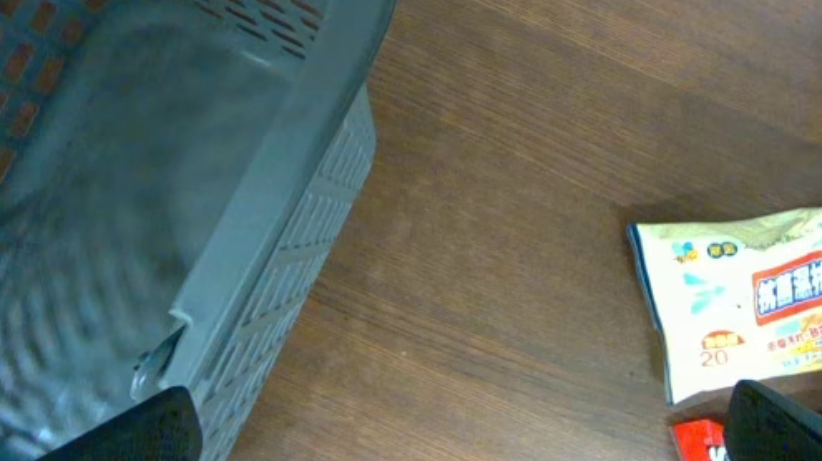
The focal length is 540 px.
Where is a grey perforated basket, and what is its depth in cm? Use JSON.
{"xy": [156, 47], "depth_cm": 40.3}
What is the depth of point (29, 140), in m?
0.387
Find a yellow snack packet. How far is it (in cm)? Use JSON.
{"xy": [809, 289], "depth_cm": 38.5}
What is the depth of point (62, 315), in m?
0.395
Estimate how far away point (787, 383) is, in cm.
41.7
